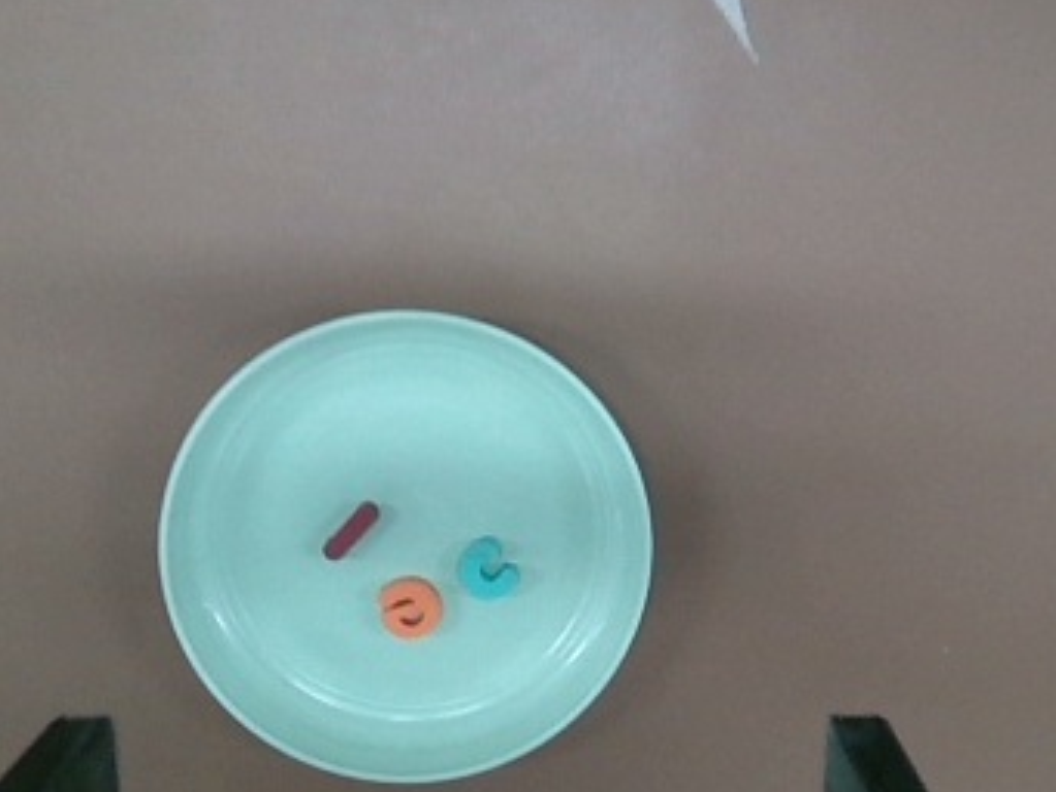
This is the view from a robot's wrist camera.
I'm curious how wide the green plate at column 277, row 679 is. Approx. 19.8 centimetres
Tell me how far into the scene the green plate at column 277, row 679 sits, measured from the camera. Approx. 50.0 centimetres
